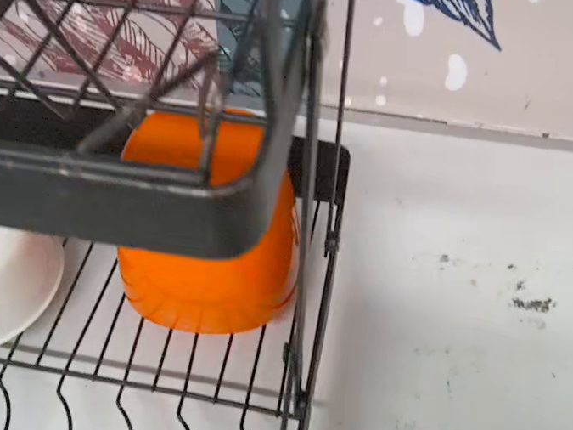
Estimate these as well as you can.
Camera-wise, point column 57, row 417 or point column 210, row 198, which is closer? It's point column 210, row 198.
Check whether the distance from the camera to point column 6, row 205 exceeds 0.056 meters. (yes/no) yes
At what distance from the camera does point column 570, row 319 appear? That's 0.365 meters.
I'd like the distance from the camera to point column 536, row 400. About 0.330 meters from the camera.
